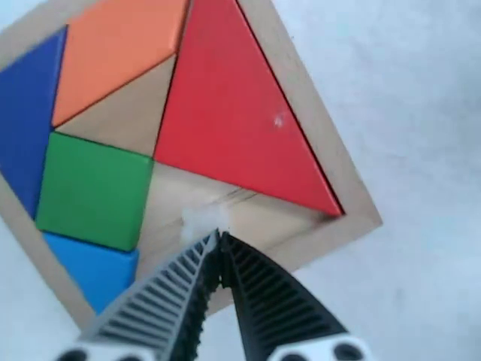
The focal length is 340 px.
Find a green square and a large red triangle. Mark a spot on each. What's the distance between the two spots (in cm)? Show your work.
Green square: at (93, 188), depth ≈ 11.5 cm
Large red triangle: at (232, 128), depth ≈ 11.0 cm
Offset in the image plane ≈ 5.0 cm
Depth offset = 11.5 - 11.0 = 0.5 cm
Straight-line distance = √(offset in the image plane² + depth offset²) = √(5.0² + 0.5²) = 5.0 cm
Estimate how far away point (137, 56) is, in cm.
10.3
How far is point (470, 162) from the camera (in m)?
0.117
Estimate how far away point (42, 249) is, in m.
0.123
